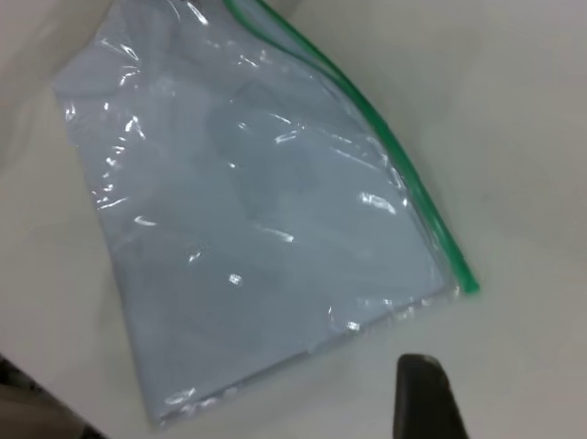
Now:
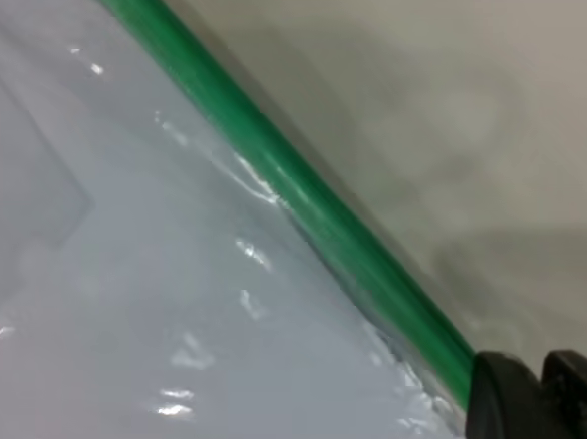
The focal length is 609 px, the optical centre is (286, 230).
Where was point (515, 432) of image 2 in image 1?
on the gripper
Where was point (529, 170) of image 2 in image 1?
[544, 145]
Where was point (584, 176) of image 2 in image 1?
[566, 145]
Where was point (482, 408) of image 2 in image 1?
on the gripper
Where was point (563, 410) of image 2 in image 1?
on the gripper
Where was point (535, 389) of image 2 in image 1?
on the gripper
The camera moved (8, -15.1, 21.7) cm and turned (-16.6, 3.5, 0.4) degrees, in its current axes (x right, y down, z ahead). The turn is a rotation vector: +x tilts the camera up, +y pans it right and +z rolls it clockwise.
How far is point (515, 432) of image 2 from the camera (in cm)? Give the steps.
Match in image 1: it moves with the camera, so can't triangulate
Estimated depth ≈ 9.2 cm
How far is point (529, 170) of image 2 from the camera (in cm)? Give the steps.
Match in image 1: (544, 145)
Lens distortion: small
Without the rotation = (544, 145) rotated by (16.6, -3.5, -0.4) degrees = (520, -45)
Parallax in y = -45 - 170 = -215 px
Pixels from centre = -45 - 230 = -275 px
Depth = (focal length × move down - pixels from centre × move ahead) / parallax = (609 × (-15.1) - (-275) × 21.7) / (-215) = (-9195.9 - (-5967.5)) / (-215) = -3228.4 / (-215) = 15.0 cm
